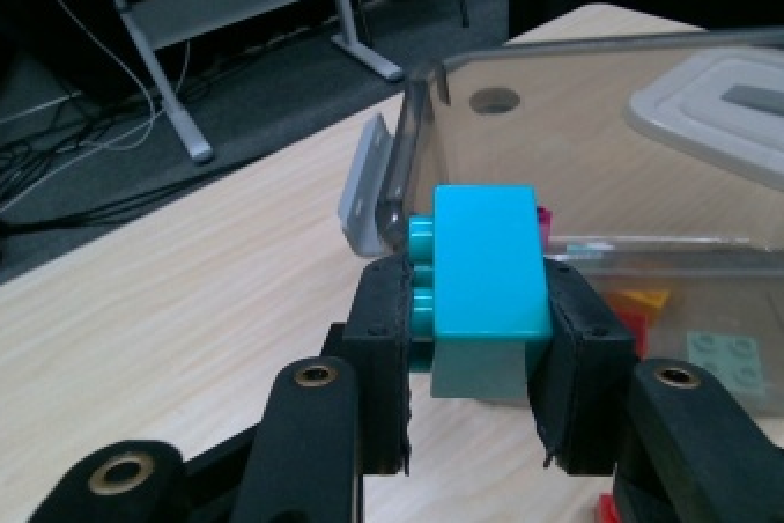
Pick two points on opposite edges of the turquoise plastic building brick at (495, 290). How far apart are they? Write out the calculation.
True size ≈ 2.4 cm
Edge pixels: (414, 294), (545, 289)
Size in pixels = √((545 - 414)² + (294 - 289)²) = 131 px
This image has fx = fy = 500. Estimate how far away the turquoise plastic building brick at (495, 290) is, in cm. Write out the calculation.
Depth = focal length · true size / size in pixels = 500 · 2.4 / 131 = 9.2 cm
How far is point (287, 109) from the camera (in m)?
1.803
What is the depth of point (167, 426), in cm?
28.2
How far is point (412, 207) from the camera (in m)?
0.203
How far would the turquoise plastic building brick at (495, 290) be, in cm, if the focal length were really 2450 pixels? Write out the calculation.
Depth = focal length · true size / size in pixels = 2450 · 2.4 / 131 = 44.9 cm
